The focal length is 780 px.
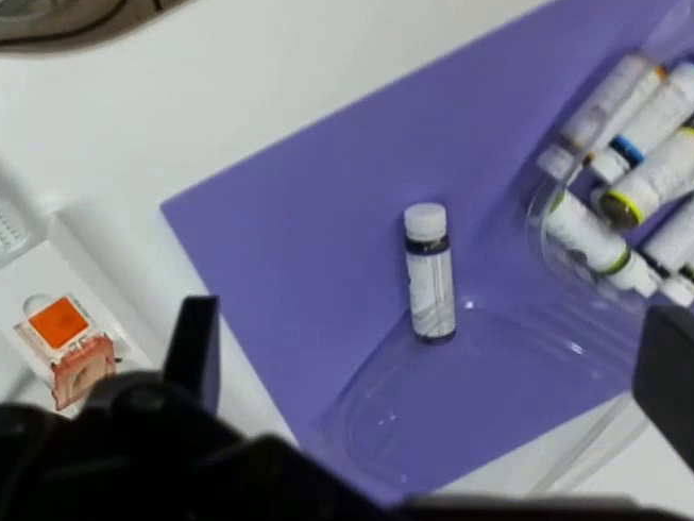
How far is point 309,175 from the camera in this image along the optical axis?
407 millimetres

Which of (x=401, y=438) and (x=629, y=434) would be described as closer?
(x=401, y=438)

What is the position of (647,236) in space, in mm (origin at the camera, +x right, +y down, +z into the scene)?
(173, -14, 468)

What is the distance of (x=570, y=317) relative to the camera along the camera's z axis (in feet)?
1.600

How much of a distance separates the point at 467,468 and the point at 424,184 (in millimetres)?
199

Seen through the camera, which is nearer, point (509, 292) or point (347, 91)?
point (347, 91)

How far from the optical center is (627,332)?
0.504 m

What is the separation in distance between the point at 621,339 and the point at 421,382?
0.430ft

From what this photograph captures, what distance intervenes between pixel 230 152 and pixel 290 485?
31.7 centimetres

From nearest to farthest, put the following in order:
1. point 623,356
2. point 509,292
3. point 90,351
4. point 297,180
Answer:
point 90,351 → point 297,180 → point 509,292 → point 623,356

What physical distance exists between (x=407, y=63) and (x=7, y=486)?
1.110 ft

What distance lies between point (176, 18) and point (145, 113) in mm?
48

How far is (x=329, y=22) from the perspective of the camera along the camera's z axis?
379 mm

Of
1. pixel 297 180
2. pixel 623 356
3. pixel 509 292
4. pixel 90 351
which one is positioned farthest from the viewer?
pixel 623 356

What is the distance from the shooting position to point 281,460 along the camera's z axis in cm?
9.5

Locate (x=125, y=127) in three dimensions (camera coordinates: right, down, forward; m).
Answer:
(-0.109, -0.066, 0.375)

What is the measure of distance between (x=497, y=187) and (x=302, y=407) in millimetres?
170

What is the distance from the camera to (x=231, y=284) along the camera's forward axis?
0.421m

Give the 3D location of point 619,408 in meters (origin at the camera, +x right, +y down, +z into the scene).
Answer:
(0.176, 0.097, 0.529)

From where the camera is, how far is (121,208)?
15.34 inches

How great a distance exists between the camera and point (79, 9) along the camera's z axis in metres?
1.026

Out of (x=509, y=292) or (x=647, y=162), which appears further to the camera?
(x=509, y=292)

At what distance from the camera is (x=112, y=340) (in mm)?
377
